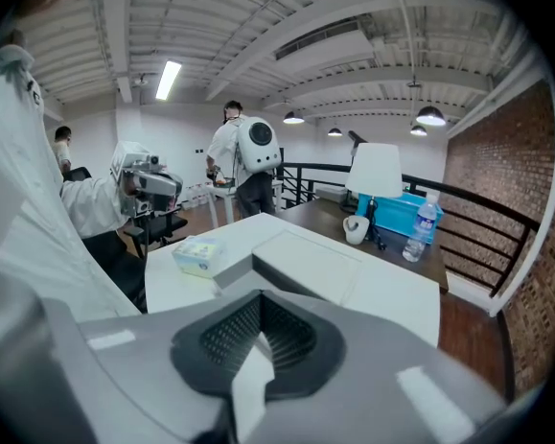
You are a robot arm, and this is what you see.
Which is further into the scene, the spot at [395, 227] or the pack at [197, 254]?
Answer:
Between the spot at [395, 227] and the pack at [197, 254], the greater distance from the camera belongs to the spot at [395, 227].
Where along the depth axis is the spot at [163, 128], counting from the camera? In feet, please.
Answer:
The distance from the camera to the spot at [163, 128] is 8.0 ft.
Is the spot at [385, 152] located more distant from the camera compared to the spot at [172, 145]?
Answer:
No.
